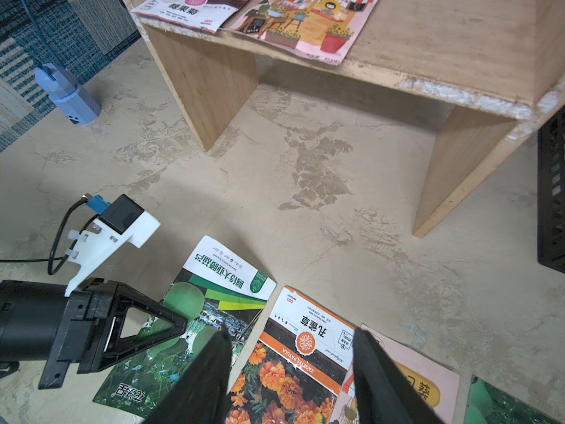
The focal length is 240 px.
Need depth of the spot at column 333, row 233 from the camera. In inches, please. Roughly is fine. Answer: Roughly 14 inches from the viewpoint.
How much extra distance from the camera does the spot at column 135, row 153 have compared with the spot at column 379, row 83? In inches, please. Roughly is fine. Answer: Around 11 inches, I think.
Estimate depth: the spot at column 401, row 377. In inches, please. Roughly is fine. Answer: Looks like 3 inches.
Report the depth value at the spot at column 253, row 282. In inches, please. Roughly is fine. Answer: 13 inches from the camera.
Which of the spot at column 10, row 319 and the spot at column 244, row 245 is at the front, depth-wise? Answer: Closer: the spot at column 10, row 319
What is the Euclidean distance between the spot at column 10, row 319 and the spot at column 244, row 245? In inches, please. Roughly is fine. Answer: It's about 9 inches.
